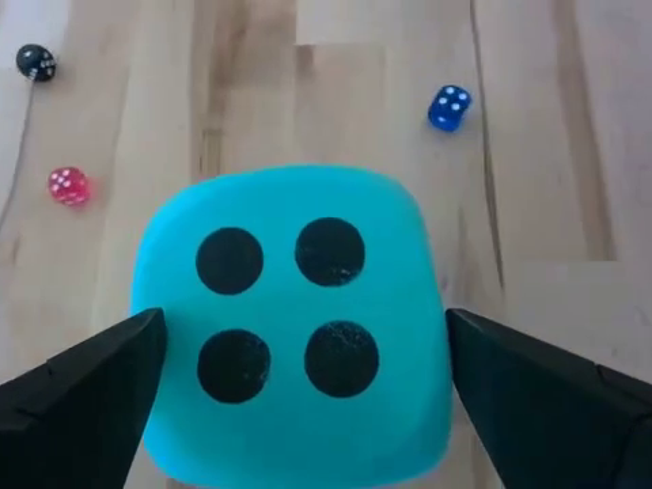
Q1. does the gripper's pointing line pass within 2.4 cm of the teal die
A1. yes

